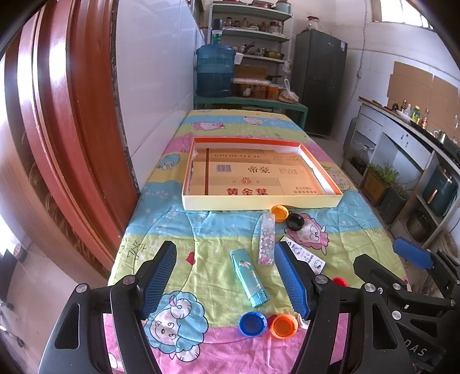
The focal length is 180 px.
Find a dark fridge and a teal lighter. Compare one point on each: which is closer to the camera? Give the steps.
Dark fridge: pixel (319, 78), depth ≈ 158.9 cm
Teal lighter: pixel (249, 278), depth ≈ 20.0 cm
Comparison: 20.0 < 158.9
Answer: teal lighter
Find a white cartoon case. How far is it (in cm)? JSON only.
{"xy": [306, 255], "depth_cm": 22.4}
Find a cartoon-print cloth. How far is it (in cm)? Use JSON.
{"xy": [230, 121], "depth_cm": 67.1}
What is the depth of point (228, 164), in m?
0.389
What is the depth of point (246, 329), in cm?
15.6
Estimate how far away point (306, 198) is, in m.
0.290
